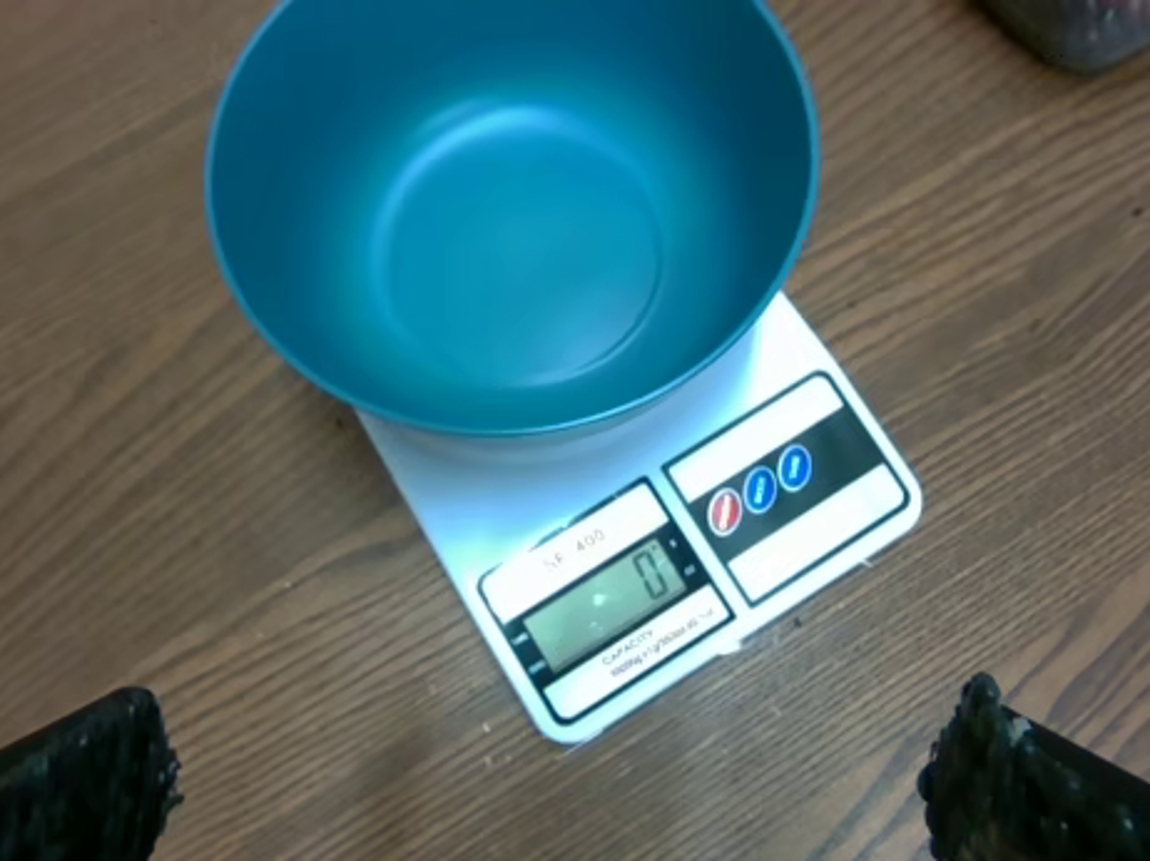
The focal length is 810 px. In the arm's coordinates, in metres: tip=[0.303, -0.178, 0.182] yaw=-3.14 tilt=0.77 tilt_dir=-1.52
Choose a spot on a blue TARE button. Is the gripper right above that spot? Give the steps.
Blue TARE button: at (797, 459)
Going straight down, the gripper lands at: (584, 719)
Gap right in the image ≈ 0.072 m
Gap up in the image ≈ 0.086 m
Image right, in the arm's axes = (cos(yaw), sin(yaw)) = (cos(-3.14), sin(-3.14)) = (-1.000, -0.002)
Image up, in the arm's axes = (-sin(yaw), cos(yaw)) = (0.002, -1.000)
Move = gap right · image right + gap up · image up = 0.072 · (-1.000, -0.002) + 0.086 · (0.002, -1.000) = (-0.072, -0.086) m
Goal = tip + move = (0.303, -0.178) + (-0.072, -0.086) = (0.231, -0.264) m
Distance to move = √((-0.072)² + (-0.086)²) = 0.112 m
Lined up (within 0.02 m)? 0.112 ≥ 0.02, so no
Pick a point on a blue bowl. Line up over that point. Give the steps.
Blue bowl: at (516, 172)
Going straight down, the gripper lands at: (584, 719)
Gap right in the image ≈ -0.026 m
Gap up in the image ≈ 0.185 m
Image right, in the arm's axes = (cos(yaw), sin(yaw)) = (cos(-3.14), sin(-3.14)) = (-1.000, -0.002)
Image up, in the arm's axes = (-sin(yaw), cos(yaw)) = (0.002, -1.000)
Move = gap right · image right + gap up · image up = -0.026 · (-1.000, -0.002) + 0.185 · (0.002, -1.000) = (0.026, -0.185) m
Goal = tip + move = (0.303, -0.178) + (0.026, -0.185) = (0.329, -0.363) m
Distance to move = √(0.026² + (-0.185)²) = 0.187 m
Lined up already (within 0.02 m)? 0.187 ≥ 0.02, so no
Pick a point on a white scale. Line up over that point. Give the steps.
White scale: at (643, 533)
Going straight down, the gripper lands at: (584, 719)
Gap right in the image ≈ 0.019 m
Gap up in the image ≈ 0.059 m
Image right, in the arm's axes = (cos(yaw), sin(yaw)) = (cos(-3.14), sin(-3.14)) = (-1.000, -0.002)
Image up, in the arm's axes = (-sin(yaw), cos(yaw)) = (0.002, -1.000)
Move = gap right · image right + gap up · image up = 0.019 · (-1.000, -0.002) + 0.059 · (0.002, -1.000) = (-0.019, -0.059) m
Goal = tip + move = (0.303, -0.178) + (-0.019, -0.059) = (0.284, -0.237) m
Distance to move = √((-0.019)² + (-0.059)²) = 0.062 m
Lined up already (within 0.02 m)? 0.062 ≥ 0.02, so no
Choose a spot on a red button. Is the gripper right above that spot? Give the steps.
Red button: at (725, 508)
Going straight down, the gripper lands at: (584, 719)
Gap right in the image ≈ 0.047 m
Gap up in the image ≈ 0.068 m
Image right, in the arm's axes = (cos(yaw), sin(yaw)) = (cos(-3.14), sin(-3.14)) = (-1.000, -0.002)
Image up, in the arm's axes = (-sin(yaw), cos(yaw)) = (0.002, -1.000)
Move = gap right · image right + gap up · image up = 0.047 · (-1.000, -0.002) + 0.068 · (0.002, -1.000) = (-0.047, -0.068) m
Goal = tip + move = (0.303, -0.178) + (-0.047, -0.068) = (0.256, -0.246) m
Distance to move = √((-0.047)² + (-0.068)²) = 0.083 m
Lined up (within 0.02 m)? 0.083 ≥ 0.02, so no
